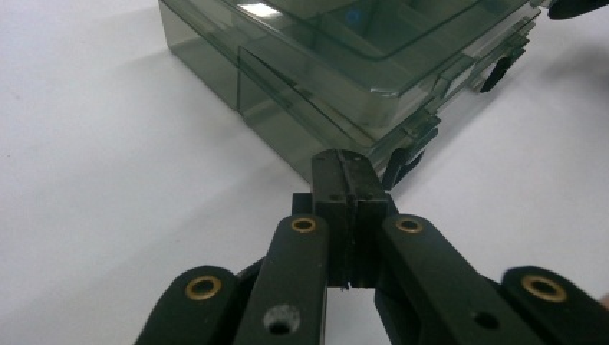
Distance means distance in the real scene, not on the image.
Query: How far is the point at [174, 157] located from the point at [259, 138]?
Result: around 1.5 inches
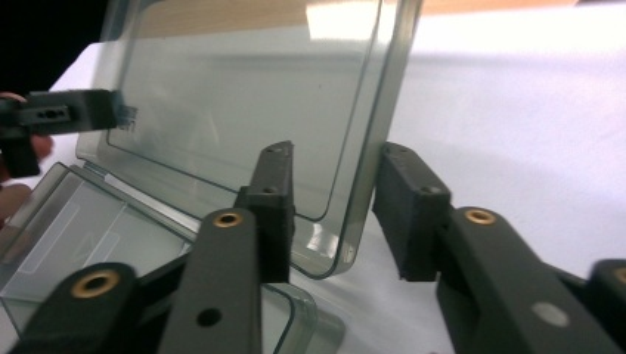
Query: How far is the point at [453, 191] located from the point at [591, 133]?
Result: around 1.9 inches
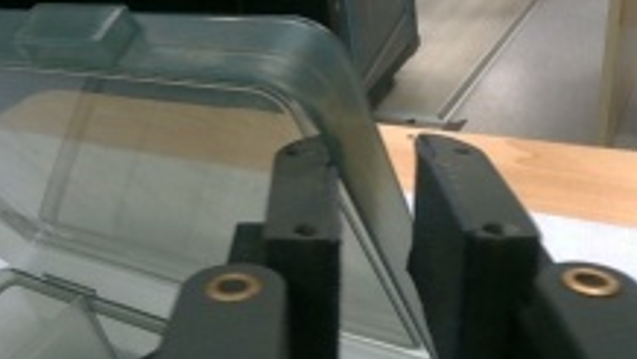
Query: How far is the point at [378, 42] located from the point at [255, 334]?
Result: around 72.5 inches
